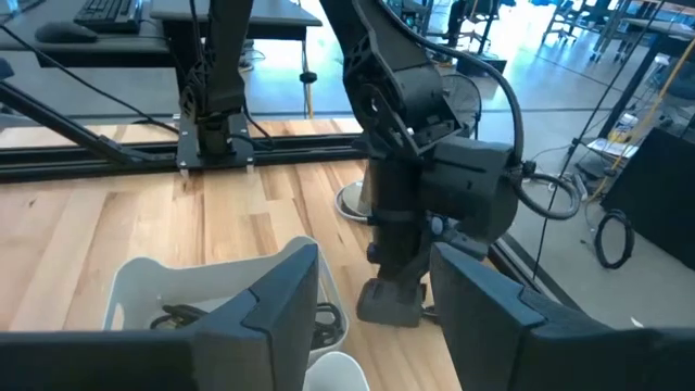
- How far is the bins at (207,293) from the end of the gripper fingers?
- Roughly 333 millimeters
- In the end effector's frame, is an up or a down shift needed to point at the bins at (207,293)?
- Down
